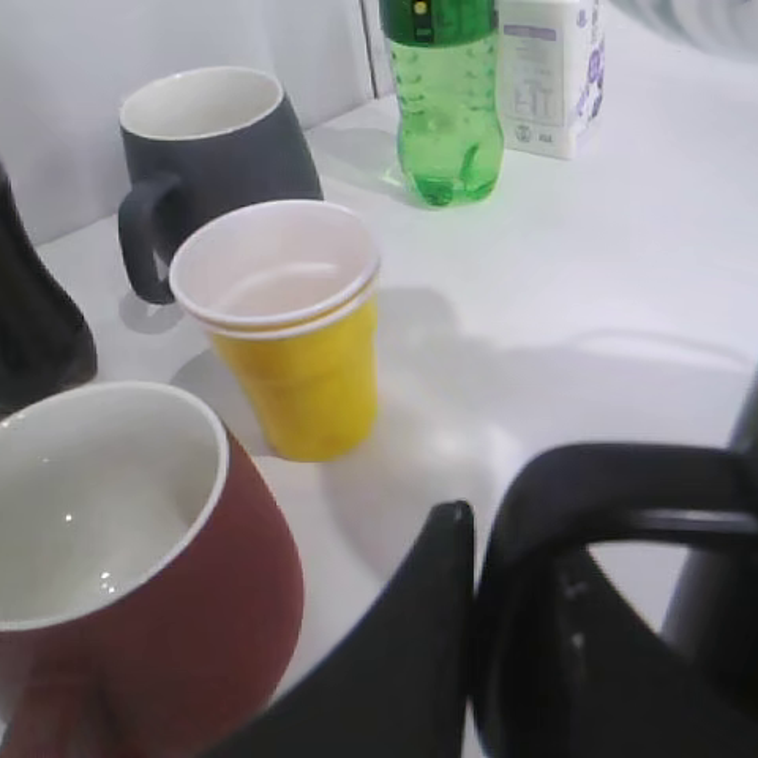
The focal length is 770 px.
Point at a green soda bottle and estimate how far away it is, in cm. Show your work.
Location: (444, 40)
Opposite edges: (400, 104), (494, 95)
Span in the image = √((494 − 400)² + (104 − 95)²) = 94 px
True span ≈ 5.2 cm
Distance from the camera = focal length × true span ÷ span in the image = 770 × 5.2 ÷ 94 = 42.6 cm
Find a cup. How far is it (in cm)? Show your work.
Location: (277, 277)
Opposite edges: (237, 211), (373, 422)
Span in the image = √((373 − 237)² + (422 − 211)²) = 251 px
True span ≈ 9.9 cm
Distance from the camera = focal length × true span ÷ span in the image = 770 × 9.9 ÷ 251 = 30.4 cm
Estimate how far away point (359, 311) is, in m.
0.273
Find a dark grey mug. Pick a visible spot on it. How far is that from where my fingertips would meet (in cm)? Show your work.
Where the fingertips would meet: pixel (496, 582), depth ≈ 12.0 cm
Dark grey mug: pixel (213, 157), depth ≈ 36.1 cm
Forward = object depth − fingertip depth = 36.1 − 12.0 = 24.1 cm
Right of the fingertips ≈ -12.5 cm
Down from the fingertips ≈ -12.6 cm
Total distance = √(forward² + right² + down²) = √(24.1² + (-12.5)² + (-12.6)²) = 29.9 cm
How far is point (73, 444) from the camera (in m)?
0.235
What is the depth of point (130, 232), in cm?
35.3
